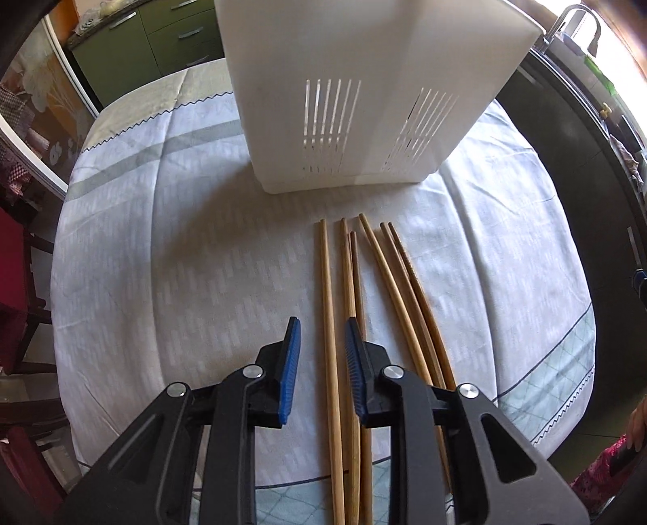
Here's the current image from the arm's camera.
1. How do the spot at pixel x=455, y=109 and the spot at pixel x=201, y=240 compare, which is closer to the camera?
the spot at pixel x=455, y=109
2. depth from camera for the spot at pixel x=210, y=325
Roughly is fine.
around 14 centimetres
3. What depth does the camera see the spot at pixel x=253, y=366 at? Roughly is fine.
around 8 centimetres
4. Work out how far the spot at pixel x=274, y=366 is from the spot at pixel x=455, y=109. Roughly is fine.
around 15 centimetres
